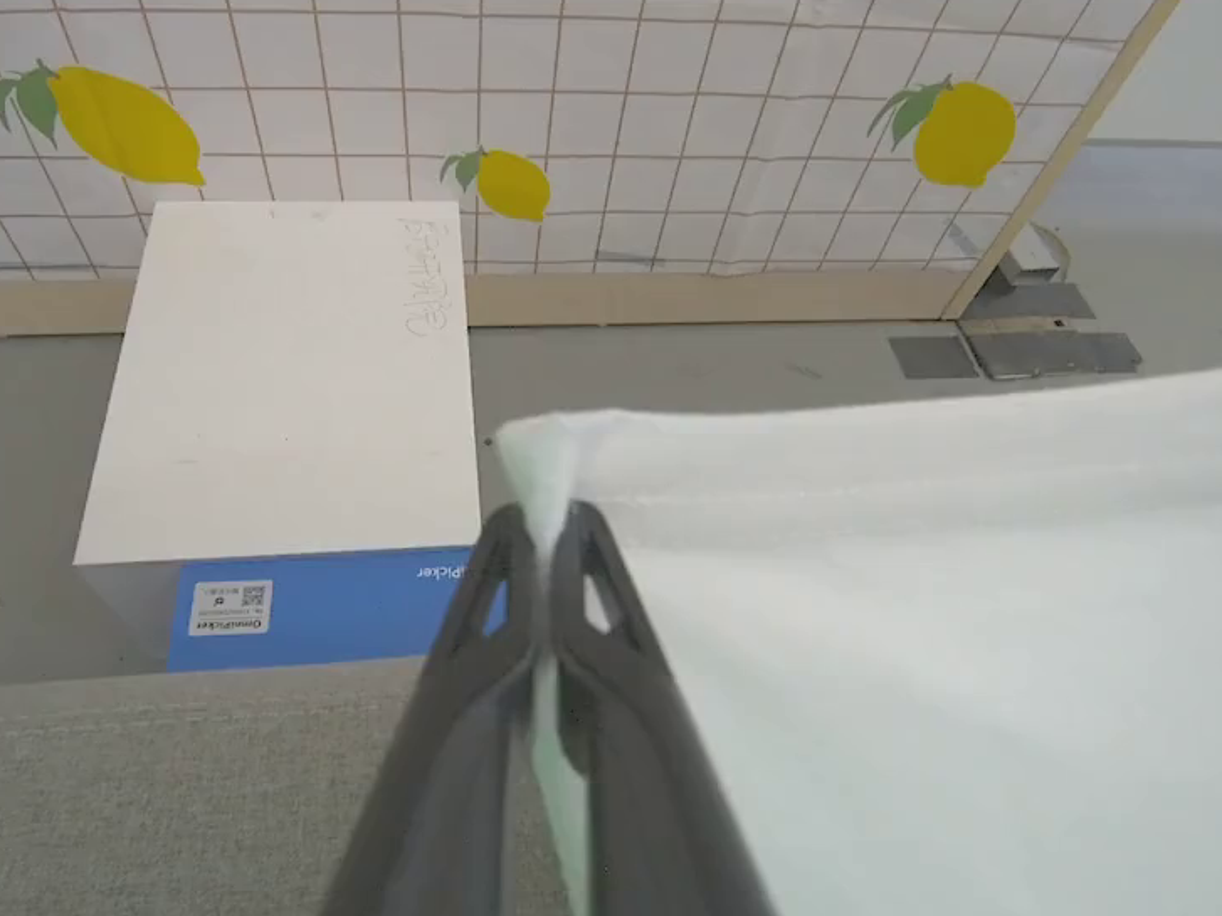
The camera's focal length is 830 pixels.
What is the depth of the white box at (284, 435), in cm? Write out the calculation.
True span ≈ 22.2 cm
Edge pixels: (100, 436), (472, 434)
Span in the image = √((472 - 100)² + (436 - 434)²) = 372 px
Depth = focal length · true span / span in the image = 830 · 22.2 / 372 = 49.5 cm
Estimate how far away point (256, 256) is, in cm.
57.9
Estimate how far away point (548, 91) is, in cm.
55.3
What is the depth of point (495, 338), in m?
0.742
